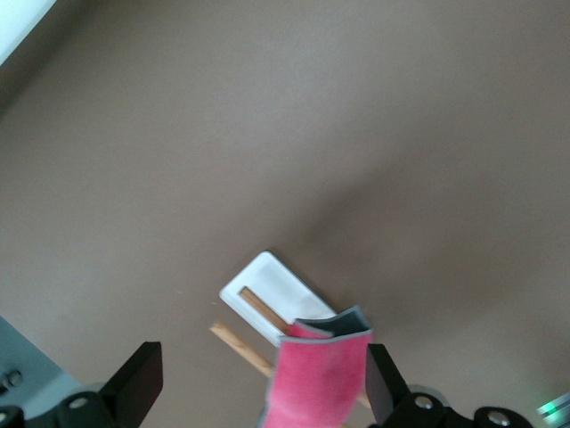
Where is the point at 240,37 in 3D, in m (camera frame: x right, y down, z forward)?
(-0.060, -0.228, 0.432)

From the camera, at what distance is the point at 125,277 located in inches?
20.85

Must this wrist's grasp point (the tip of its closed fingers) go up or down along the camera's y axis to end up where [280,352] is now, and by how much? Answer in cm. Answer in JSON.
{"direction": "down", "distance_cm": 9.7}

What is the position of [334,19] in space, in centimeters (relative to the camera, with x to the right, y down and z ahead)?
(5.7, -24.5, 42.2)

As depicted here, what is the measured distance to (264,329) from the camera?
54.4 cm

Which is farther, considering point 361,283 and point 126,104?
point 361,283

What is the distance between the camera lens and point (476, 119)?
448 mm

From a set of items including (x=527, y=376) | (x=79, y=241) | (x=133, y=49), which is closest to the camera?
(x=133, y=49)

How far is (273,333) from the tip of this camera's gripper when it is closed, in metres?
0.400

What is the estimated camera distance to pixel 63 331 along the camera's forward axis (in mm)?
560

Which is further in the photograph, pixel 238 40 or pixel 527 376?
pixel 527 376

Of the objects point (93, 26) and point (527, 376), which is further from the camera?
point (527, 376)

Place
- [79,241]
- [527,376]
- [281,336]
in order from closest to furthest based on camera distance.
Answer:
[281,336] < [79,241] < [527,376]

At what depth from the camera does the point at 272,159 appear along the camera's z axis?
1.549 feet

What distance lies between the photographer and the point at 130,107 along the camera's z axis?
0.460m

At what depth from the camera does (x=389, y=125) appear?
0.454 meters

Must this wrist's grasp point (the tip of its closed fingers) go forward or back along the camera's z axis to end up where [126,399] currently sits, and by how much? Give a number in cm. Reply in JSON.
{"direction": "back", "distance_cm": 4.7}

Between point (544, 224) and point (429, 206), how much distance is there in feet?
0.543

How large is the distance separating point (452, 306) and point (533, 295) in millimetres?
119

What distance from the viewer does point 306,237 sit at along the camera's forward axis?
0.501m

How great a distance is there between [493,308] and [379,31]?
0.429 meters

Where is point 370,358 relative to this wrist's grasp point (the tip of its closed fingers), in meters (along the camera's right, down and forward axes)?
(0.044, -0.006, -0.026)

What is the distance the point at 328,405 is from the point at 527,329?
34.5cm

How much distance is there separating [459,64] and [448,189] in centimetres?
16.0

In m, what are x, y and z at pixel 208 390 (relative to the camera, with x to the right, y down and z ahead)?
(-0.134, 0.291, 0.581)

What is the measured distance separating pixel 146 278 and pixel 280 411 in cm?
27.6

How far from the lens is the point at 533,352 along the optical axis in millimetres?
539
